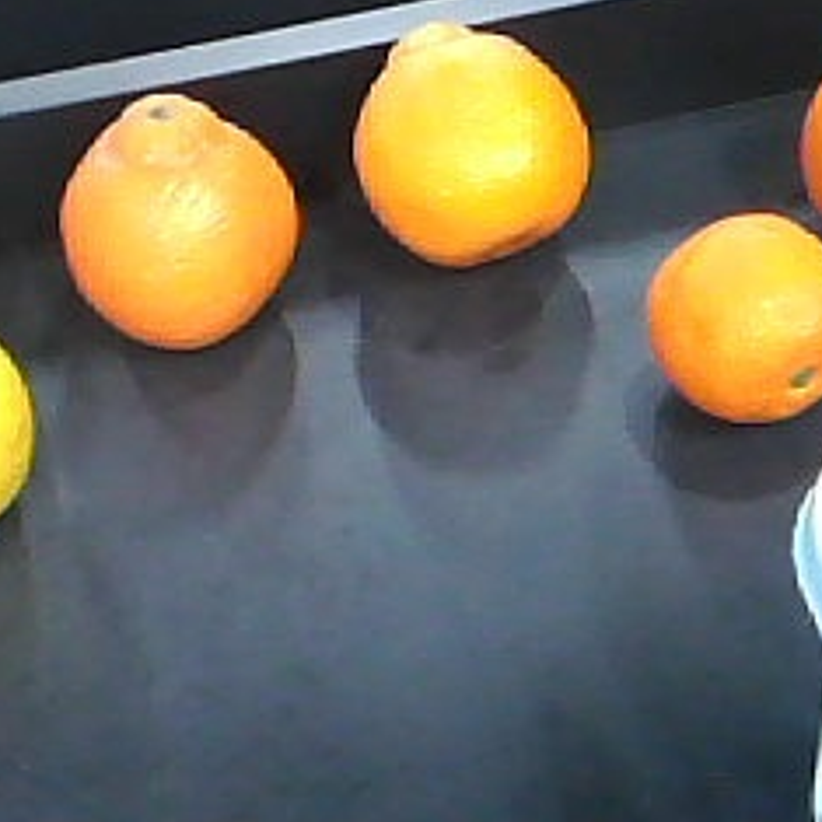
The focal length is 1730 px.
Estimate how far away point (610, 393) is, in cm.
68.6
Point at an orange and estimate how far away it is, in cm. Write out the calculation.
Location: (473, 152)
Endpoints: (385, 65), (553, 233)
Size in pixels = sqrt((553 - 385)^2 + (233 - 65)^2) = 238 px
True size: about 9.5 cm
Distance = focal length * true size / size in pixels = 1730 * 9.5 / 238 = 69.1 cm
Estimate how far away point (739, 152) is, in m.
0.776
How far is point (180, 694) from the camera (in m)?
0.609
